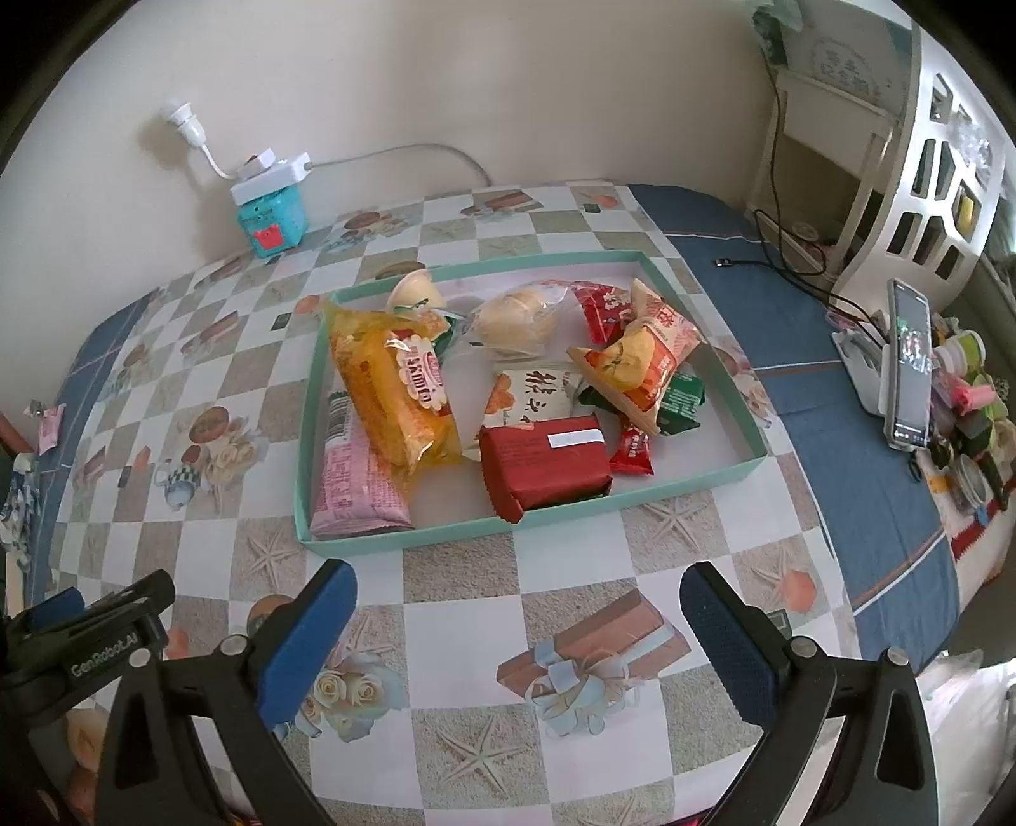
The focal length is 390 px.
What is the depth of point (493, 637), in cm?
19.3
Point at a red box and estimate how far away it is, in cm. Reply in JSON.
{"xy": [547, 461], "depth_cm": 19.7}
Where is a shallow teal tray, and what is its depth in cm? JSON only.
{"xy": [718, 474], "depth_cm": 21.7}
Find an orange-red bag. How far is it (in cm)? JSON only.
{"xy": [642, 356], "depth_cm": 20.6}
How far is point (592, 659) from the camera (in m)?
0.184
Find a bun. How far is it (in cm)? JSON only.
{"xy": [518, 321], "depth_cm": 25.1}
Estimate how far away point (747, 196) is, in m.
0.501
